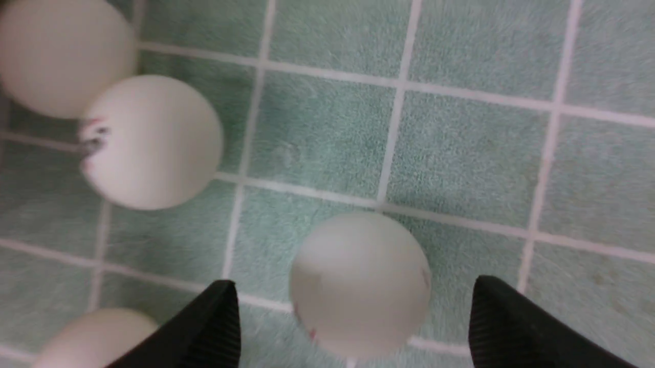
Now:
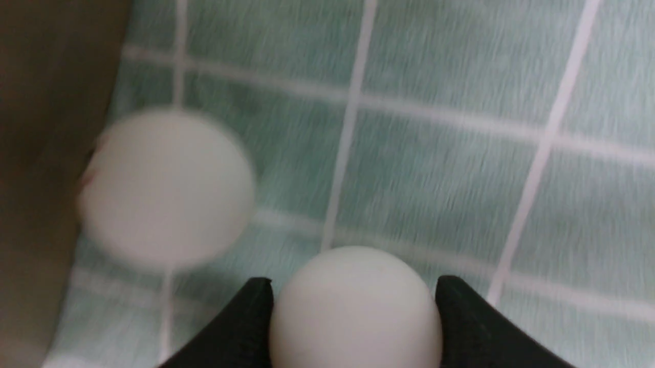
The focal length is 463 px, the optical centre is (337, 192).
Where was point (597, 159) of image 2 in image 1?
[440, 98]
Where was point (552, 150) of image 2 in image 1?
[407, 93]
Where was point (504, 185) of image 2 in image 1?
[376, 124]
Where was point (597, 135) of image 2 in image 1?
[438, 79]
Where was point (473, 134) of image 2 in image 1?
[349, 85]
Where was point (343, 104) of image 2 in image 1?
[250, 68]
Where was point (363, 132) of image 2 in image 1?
[267, 89]
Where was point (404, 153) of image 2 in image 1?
[299, 103]
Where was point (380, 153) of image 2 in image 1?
[281, 105]
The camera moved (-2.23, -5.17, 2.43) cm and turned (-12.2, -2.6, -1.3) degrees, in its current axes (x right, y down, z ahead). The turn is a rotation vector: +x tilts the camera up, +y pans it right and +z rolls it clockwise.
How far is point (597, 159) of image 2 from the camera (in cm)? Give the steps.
In image 1: (440, 98)
Lens distortion: small
With the camera's turn undone = (440, 98) rotated by (12.2, 2.6, 1.3) degrees = (474, -10)
Parallax in y = -10 − 159 = -169 px
Pixels from centre = -10 − 192 = -202 px
Depth = (focal length × move down − pixels from centre × move ahead) ÷ parallax = (463 × (-5.17) − (-202) × 2.43) ÷ (-169) = (-2393.71 − (-490.86)) ÷ (-169) = -1902.85 ÷ (-169) = 11.3 cm
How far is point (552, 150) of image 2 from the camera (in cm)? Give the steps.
In image 1: (407, 93)
Lens distortion: small
With the camera's turn undone = (407, 93) rotated by (12.2, 2.6, 1.3) degrees = (438, -16)
Parallax in y = -16 − 150 = -166 px
Pixels from centre = -16 − 192 = -208 px
Depth = (focal length × move down − pixels from centre × move ahead) ÷ parallax = (463 × (-5.17) − (-208) × 2.43) ÷ (-166) = (-2393.71 − (-505.44)) ÷ (-166) = -1888.27 ÷ (-166) = 11.4 cm
